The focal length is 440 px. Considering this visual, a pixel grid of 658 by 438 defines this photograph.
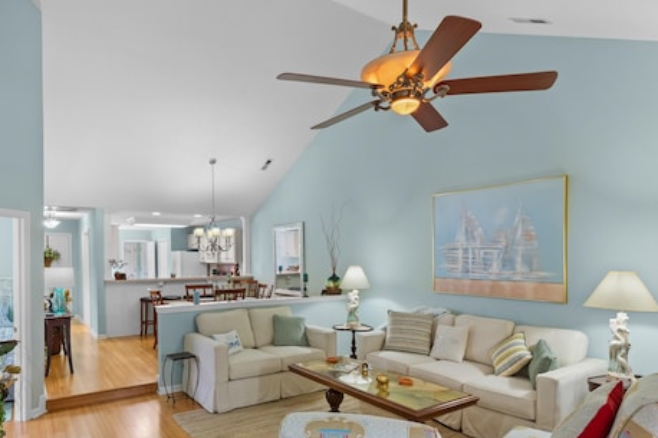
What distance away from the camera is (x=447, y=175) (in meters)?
5.30

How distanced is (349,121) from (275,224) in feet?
8.25

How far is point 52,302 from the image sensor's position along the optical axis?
18.8 ft

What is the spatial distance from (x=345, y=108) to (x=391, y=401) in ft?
15.6

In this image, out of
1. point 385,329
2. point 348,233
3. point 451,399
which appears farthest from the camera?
point 348,233

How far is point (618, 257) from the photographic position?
3.89 metres

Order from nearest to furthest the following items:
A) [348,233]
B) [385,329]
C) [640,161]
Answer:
[640,161] → [385,329] → [348,233]

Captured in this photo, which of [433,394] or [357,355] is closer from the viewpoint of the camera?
[433,394]

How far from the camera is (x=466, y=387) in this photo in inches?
148

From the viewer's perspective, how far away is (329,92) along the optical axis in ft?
21.4

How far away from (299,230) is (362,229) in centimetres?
150

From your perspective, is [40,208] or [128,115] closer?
[40,208]

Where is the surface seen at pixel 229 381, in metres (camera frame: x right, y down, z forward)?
(-0.99, 1.60, 4.16)

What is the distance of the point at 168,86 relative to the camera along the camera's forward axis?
17.5 ft

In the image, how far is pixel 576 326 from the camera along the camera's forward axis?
4.13 meters

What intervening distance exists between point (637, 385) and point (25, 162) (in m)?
4.79

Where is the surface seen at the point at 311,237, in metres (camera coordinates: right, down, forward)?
(-0.32, 0.32, 7.30)

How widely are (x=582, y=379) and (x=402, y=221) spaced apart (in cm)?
277

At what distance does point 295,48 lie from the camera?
5457 mm

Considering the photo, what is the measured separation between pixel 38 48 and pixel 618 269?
5.51m

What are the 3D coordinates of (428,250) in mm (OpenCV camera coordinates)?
(1175, 393, 5428)

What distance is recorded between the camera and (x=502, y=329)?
435 centimetres
